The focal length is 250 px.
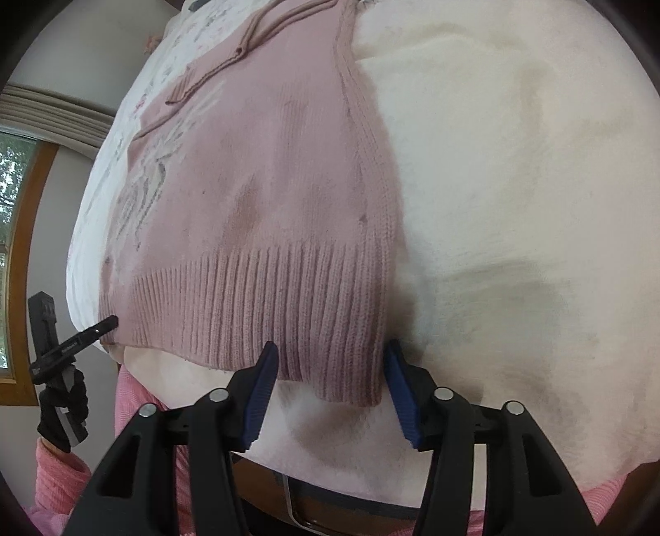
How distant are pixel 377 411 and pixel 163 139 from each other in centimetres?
38.1

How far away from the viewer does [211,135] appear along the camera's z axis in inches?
7.03

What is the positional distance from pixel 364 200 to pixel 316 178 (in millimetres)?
31

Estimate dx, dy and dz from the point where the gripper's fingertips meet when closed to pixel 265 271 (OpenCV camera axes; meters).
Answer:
(-0.036, -0.041, 0.005)

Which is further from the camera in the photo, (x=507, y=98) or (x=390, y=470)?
(x=390, y=470)

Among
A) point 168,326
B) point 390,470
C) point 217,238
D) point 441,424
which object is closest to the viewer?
point 441,424

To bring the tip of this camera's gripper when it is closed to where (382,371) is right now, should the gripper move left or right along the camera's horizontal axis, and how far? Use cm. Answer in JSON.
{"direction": "right", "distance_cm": 2.2}

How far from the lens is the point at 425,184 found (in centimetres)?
9.5

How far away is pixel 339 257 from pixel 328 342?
0.128ft

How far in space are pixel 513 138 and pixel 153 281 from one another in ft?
0.91

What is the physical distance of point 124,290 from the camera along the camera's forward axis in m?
0.22

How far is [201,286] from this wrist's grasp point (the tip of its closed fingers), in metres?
0.10

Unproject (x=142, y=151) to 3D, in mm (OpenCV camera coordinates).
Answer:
(-313, -214, 293)

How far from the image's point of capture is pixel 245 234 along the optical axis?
0.15 m

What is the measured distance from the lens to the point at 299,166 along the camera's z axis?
0.13 m

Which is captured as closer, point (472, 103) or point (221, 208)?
point (472, 103)

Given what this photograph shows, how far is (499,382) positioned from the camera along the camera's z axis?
77 millimetres

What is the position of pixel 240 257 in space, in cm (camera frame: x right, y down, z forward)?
(-5.4, -1.4, 14.4)

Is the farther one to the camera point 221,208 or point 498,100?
point 221,208

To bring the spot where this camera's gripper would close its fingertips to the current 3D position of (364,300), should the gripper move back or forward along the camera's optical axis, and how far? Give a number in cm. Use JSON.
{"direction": "back", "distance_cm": 2.2}

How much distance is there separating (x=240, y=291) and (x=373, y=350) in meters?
0.08

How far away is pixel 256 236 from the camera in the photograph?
141 millimetres

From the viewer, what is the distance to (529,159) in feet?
0.23

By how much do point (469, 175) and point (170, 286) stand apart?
217mm

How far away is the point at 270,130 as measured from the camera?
0.15 meters

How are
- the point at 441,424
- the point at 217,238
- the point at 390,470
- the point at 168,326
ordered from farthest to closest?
the point at 168,326
the point at 217,238
the point at 390,470
the point at 441,424

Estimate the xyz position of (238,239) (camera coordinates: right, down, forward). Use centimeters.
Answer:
(-5.6, -2.5, 14.7)
